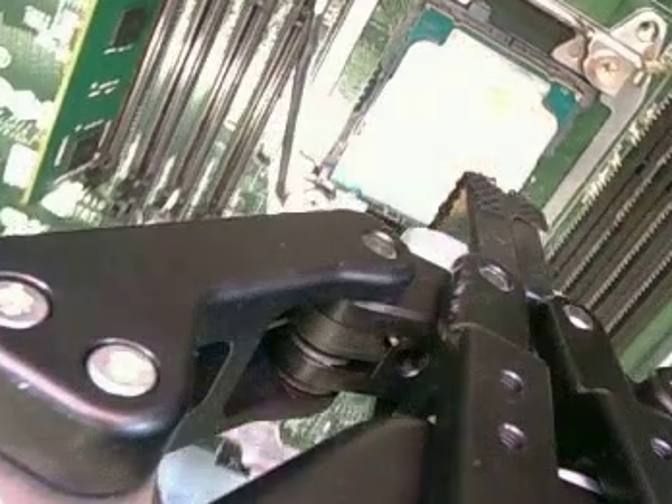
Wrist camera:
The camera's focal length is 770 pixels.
**Question:** Can you tell how much farther the camera is from the surface at <601, 55> than from the surface at <82, 497>?
(A) 4.3 inches
(B) 2.0 inches
(C) 3.0 inches
(D) 1.4 inches
**Answer:** (A)

**Question:** Range to the surface at <481, 329>?
(A) 5.9 inches
(B) 2.6 inches
(C) 1.7 inches
(D) 3.9 inches
**Answer:** (D)

**Question:** How far off is the cpu at <448, 130> from whoever took this picture?
(A) 7.6 inches
(B) 3.9 inches
(C) 14.7 inches
**Answer:** (A)

**Question:** depth of the surface at <22, 447>
(A) 2.7 inches
(B) 1.8 inches
**Answer:** (A)

**Question:** From where this photo was taken, how far away is the surface at <51, 338>?
(A) 5.0 inches
(B) 1.5 inches
(C) 2.8 inches
**Answer:** (C)

